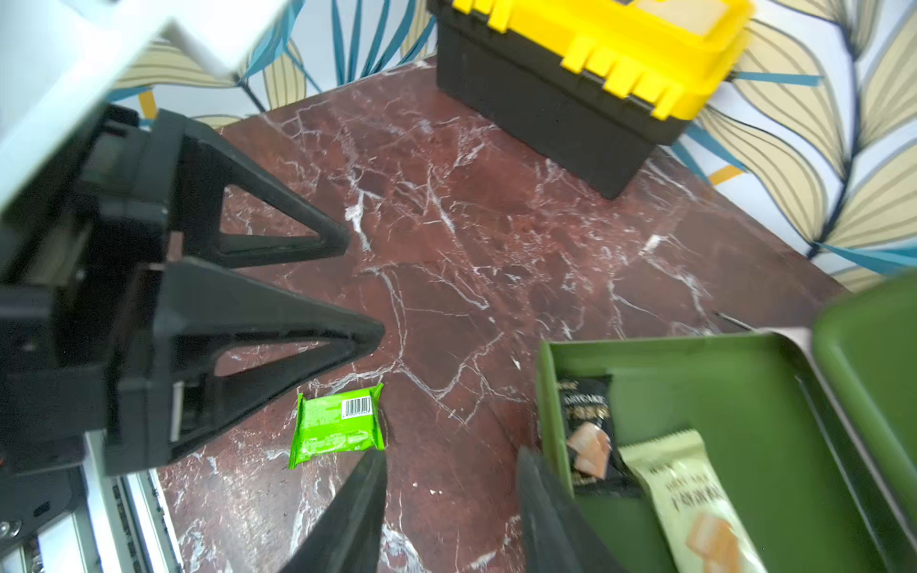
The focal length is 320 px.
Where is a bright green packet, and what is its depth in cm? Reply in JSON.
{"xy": [339, 419], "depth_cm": 27.3}
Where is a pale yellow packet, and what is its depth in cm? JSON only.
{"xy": [711, 546], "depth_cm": 19.4}
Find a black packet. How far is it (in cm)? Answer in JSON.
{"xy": [584, 392], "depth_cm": 24.2}
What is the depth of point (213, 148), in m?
0.131
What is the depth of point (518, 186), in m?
0.439
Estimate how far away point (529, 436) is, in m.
0.293
